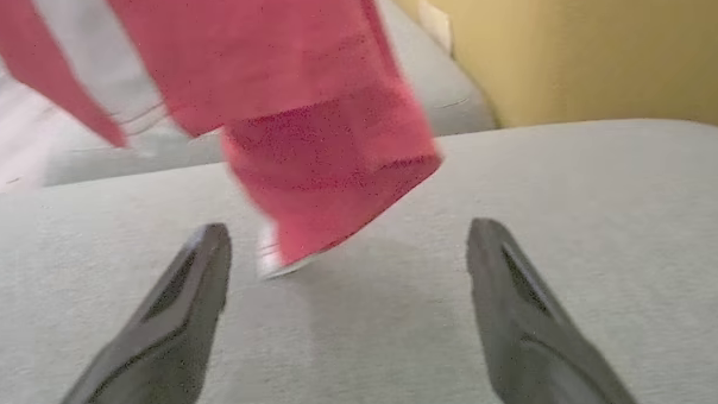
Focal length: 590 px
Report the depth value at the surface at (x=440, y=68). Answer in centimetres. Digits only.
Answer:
80.0
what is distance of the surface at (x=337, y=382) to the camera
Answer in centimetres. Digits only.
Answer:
25.1
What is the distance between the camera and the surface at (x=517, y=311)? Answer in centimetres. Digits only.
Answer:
8.5
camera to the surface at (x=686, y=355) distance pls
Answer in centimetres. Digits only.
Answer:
25.5
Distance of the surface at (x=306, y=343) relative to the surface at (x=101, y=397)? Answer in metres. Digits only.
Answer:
0.202
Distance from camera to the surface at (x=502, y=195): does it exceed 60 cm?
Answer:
No.
